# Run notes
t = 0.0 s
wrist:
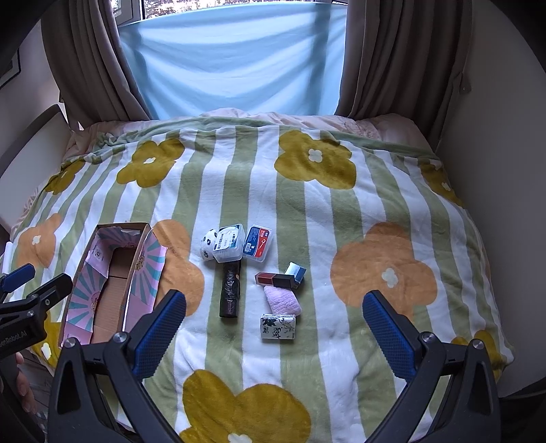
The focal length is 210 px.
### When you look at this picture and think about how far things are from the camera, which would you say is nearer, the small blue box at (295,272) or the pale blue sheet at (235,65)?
small blue box

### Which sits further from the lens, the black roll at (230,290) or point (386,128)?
point (386,128)

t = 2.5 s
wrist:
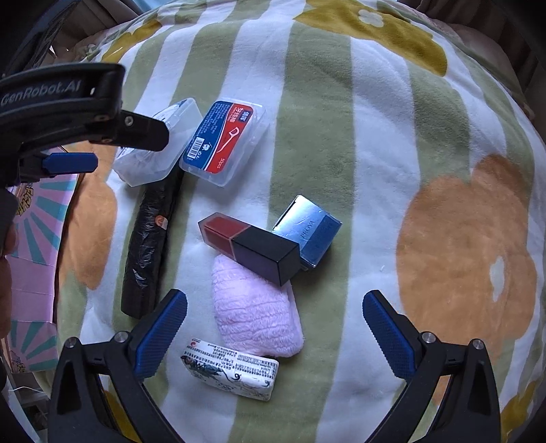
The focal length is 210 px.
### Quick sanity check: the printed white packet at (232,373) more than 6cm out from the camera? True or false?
True

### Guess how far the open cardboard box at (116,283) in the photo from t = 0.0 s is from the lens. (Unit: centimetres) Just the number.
39.6

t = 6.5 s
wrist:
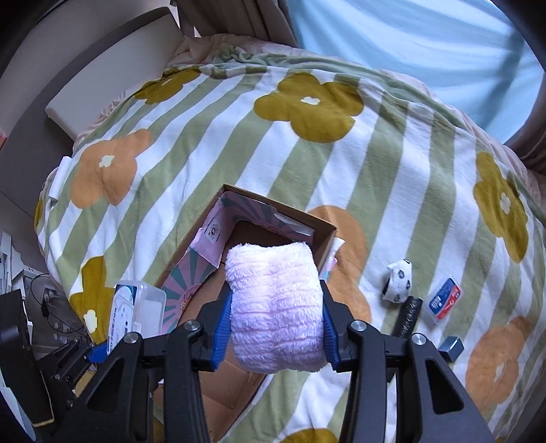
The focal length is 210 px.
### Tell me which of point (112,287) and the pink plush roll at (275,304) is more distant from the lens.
point (112,287)

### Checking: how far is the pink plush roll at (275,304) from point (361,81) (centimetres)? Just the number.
56.5

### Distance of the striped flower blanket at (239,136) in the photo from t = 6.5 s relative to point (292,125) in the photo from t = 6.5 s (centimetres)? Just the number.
11.4

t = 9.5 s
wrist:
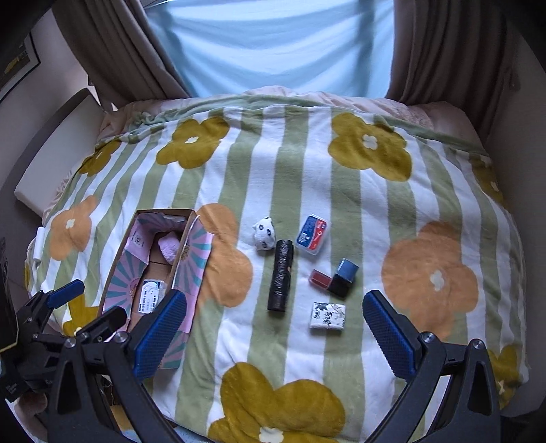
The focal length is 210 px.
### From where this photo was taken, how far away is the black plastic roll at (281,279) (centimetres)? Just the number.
39.5

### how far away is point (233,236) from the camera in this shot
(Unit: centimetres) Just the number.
47.4

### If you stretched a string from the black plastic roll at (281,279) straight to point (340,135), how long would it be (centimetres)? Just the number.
43.5

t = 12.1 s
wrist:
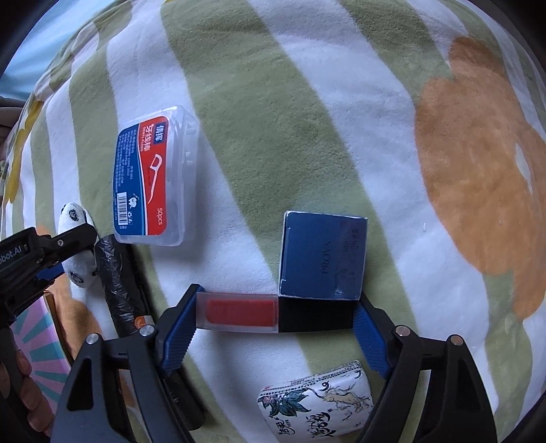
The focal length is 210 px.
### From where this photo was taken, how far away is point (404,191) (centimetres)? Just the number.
11.7

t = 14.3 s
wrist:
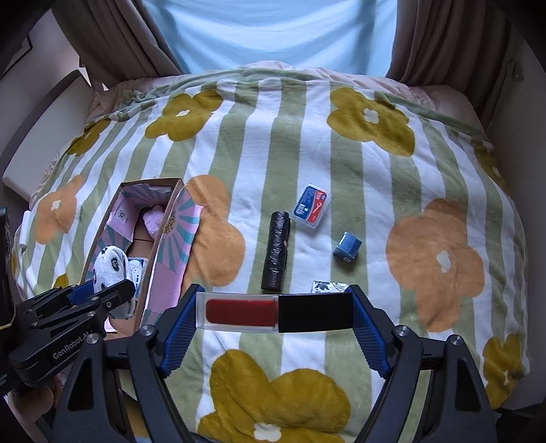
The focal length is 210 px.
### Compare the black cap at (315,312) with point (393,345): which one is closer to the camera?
point (393,345)

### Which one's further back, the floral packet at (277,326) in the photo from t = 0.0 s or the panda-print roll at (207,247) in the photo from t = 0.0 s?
panda-print roll

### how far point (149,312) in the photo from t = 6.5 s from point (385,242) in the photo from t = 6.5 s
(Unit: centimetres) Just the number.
35.2

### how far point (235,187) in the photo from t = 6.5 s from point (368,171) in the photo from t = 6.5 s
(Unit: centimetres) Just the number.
24.9

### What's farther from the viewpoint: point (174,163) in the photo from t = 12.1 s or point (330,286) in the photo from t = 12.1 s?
point (174,163) in the photo from t = 12.1 s

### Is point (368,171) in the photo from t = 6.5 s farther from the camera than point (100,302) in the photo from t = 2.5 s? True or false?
True

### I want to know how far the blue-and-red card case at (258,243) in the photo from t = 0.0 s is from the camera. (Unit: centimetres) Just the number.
45.3

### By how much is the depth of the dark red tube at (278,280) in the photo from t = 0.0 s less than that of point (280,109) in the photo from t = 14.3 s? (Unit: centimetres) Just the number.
11.4

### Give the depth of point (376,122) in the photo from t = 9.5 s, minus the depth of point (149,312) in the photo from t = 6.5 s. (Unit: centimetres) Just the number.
39.1

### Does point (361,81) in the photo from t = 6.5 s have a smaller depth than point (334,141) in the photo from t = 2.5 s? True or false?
False

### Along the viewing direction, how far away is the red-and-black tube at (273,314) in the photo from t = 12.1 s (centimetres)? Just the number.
9.9

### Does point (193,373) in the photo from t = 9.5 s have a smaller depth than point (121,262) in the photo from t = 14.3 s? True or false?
False

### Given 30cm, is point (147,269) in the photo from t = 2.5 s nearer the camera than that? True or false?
True

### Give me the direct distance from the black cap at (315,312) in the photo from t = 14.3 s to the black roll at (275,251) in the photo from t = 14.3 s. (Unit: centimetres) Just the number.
27.0

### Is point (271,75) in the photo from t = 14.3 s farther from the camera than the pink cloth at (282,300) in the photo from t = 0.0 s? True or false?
True

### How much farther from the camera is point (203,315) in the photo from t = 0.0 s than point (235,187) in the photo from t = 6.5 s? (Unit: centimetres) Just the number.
10.5

